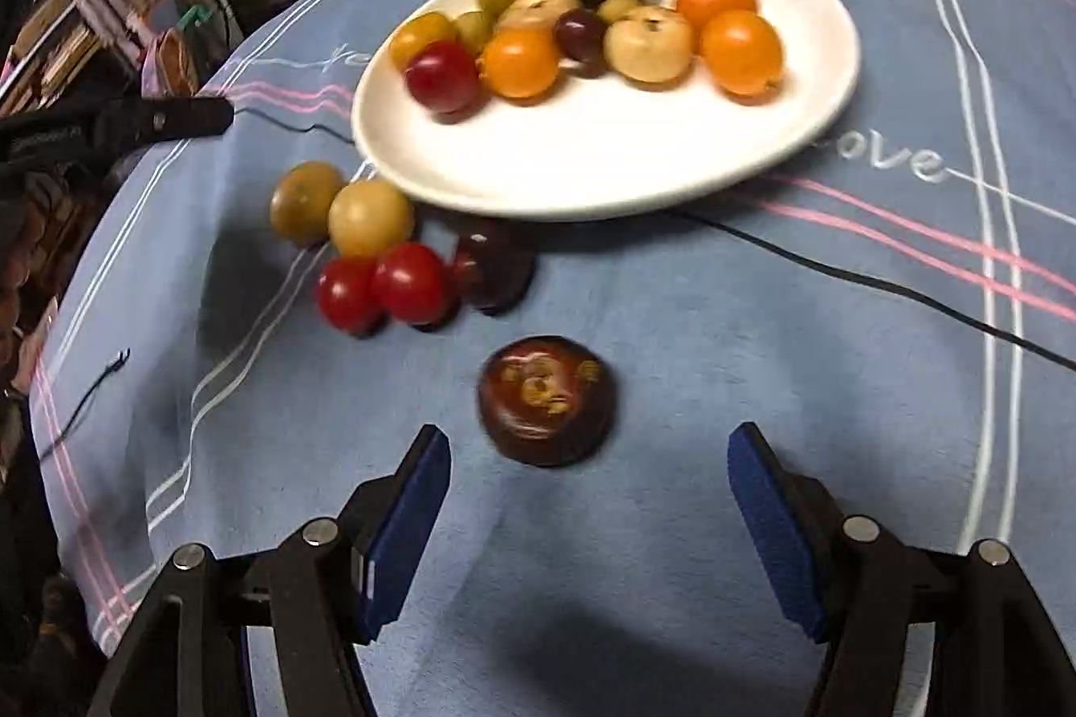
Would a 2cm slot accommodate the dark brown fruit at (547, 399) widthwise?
no
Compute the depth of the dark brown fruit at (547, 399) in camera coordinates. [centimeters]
Close to 14.2cm.
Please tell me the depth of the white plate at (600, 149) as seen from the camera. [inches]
The camera is 8.1in from the white plate at (600, 149).
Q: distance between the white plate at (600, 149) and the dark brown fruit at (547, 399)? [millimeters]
That's roughly 115mm.
